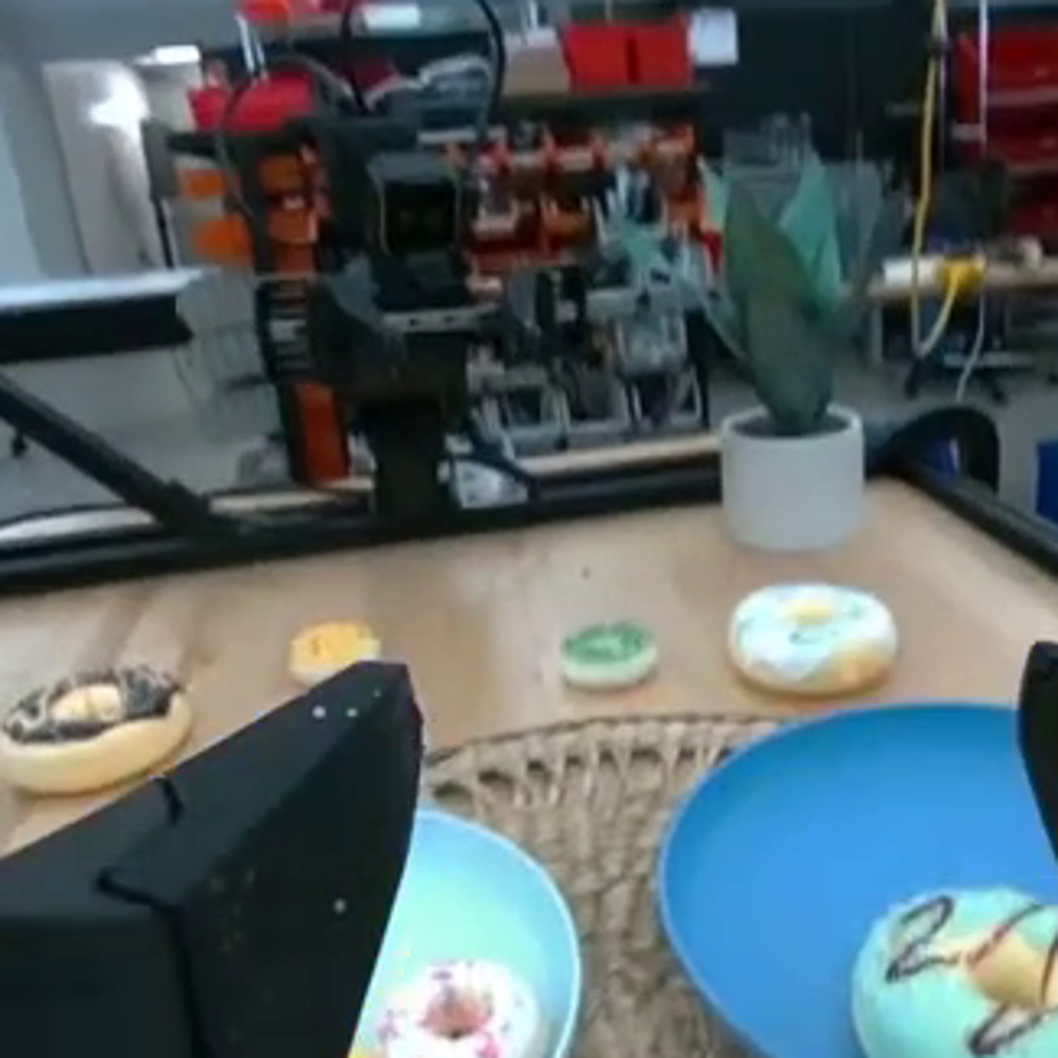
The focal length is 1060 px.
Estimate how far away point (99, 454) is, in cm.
69.6
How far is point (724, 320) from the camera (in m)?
0.651
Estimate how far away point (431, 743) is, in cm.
48.1
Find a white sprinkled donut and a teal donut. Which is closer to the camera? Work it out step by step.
White sprinkled donut: pixel (808, 629), depth ≈ 50.5 cm
Teal donut: pixel (939, 1036), depth ≈ 25.2 cm
Compare the depths: 25.2 < 50.5
Closer to the camera: teal donut
